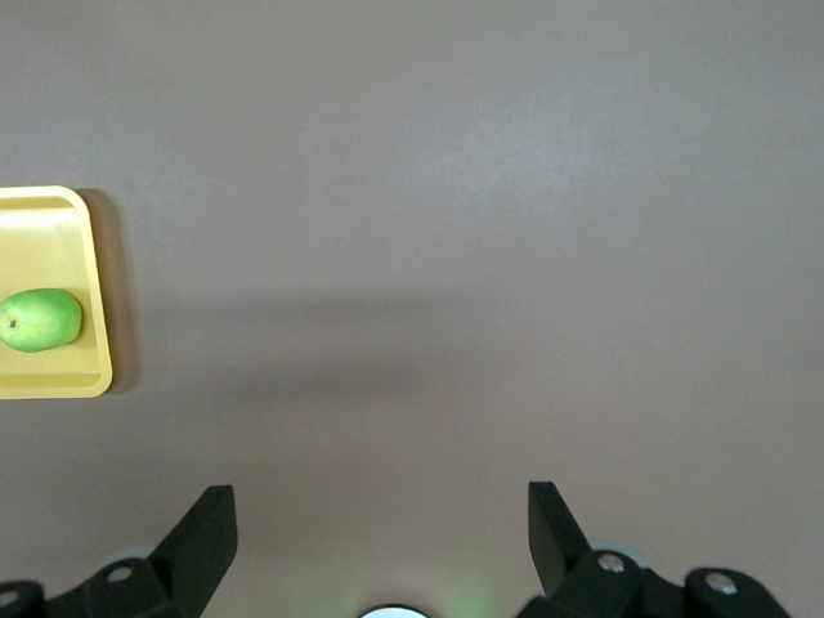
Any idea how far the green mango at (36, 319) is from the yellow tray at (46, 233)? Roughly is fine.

12cm

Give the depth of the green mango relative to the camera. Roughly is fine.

57cm

